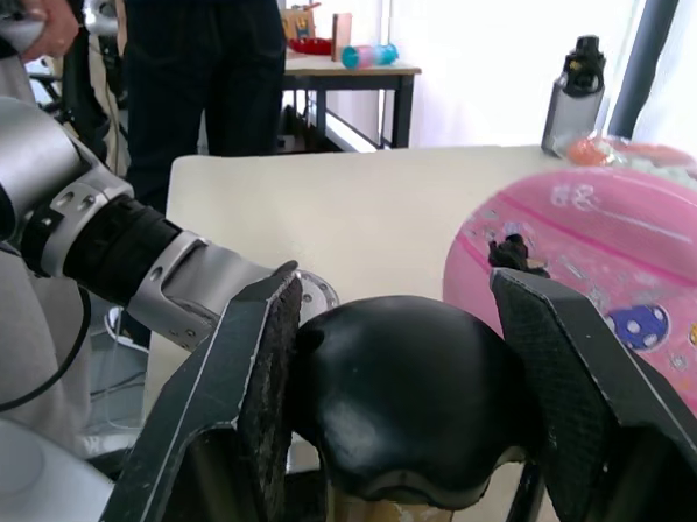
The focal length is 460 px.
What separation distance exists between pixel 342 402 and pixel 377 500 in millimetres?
15

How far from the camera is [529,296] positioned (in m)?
0.079

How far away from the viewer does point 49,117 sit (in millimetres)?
254

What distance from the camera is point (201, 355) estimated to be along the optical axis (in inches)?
2.65

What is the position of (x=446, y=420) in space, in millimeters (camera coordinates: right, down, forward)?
(15, 23, 67)

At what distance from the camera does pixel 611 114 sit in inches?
36.17

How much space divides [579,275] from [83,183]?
27.9cm

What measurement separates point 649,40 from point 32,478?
111.3 centimetres

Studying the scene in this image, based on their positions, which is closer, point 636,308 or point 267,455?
point 267,455

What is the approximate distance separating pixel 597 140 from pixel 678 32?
340mm

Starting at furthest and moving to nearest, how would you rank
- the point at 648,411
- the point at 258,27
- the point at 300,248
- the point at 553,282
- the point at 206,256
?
the point at 258,27, the point at 300,248, the point at 206,256, the point at 553,282, the point at 648,411

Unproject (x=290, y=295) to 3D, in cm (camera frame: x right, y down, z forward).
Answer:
(-1.1, 0.7, 8.9)

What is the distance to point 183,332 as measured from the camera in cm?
26.9

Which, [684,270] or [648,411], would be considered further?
[684,270]

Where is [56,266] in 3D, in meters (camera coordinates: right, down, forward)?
(-0.159, 0.003, 0.247)

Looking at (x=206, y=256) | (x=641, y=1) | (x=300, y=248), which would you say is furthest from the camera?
(x=641, y=1)

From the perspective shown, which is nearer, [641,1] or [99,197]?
[99,197]

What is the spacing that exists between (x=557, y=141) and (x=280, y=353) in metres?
0.842

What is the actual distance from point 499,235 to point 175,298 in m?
0.203

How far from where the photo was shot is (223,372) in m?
0.064

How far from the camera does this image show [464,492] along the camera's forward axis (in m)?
0.065

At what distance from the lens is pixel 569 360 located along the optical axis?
6.5cm

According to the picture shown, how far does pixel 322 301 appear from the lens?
271mm
